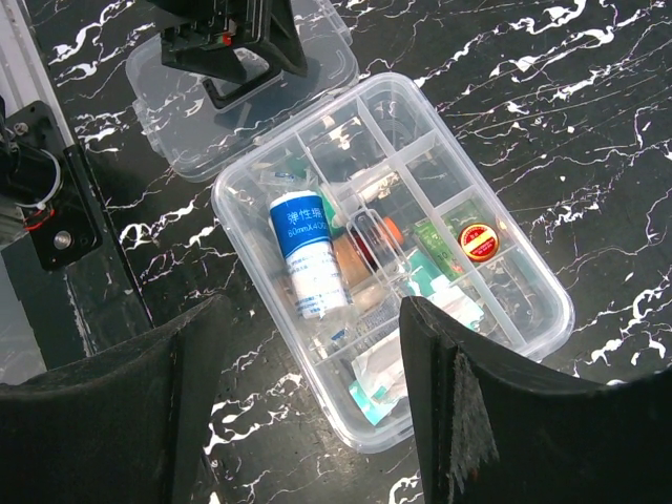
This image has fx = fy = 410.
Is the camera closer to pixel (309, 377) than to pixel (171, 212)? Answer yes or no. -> yes
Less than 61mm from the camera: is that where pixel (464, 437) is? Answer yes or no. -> no
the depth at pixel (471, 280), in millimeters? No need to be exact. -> 253mm
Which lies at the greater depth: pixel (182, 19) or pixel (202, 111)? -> pixel (202, 111)
